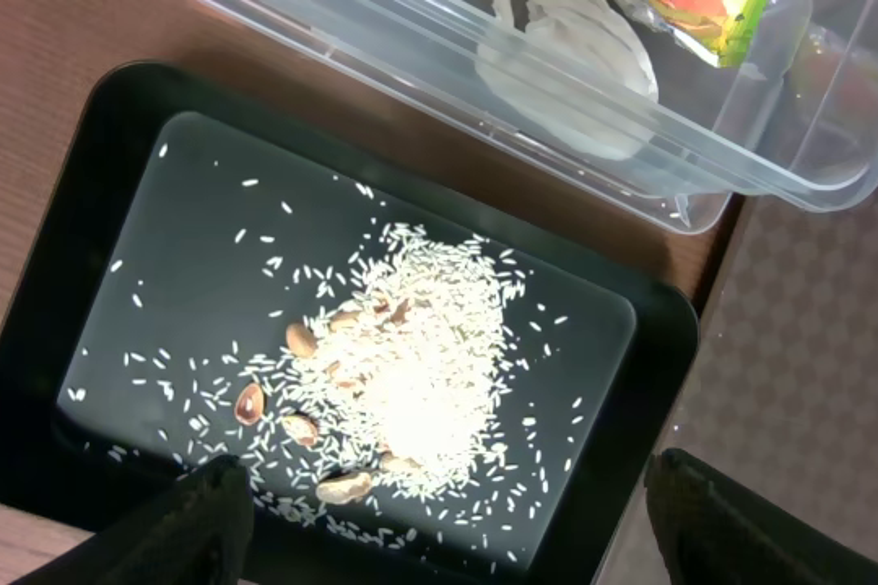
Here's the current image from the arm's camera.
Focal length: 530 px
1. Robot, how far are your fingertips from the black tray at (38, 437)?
~23.6cm
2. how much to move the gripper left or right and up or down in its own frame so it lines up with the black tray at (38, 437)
left by 18.5cm / down by 9.2cm
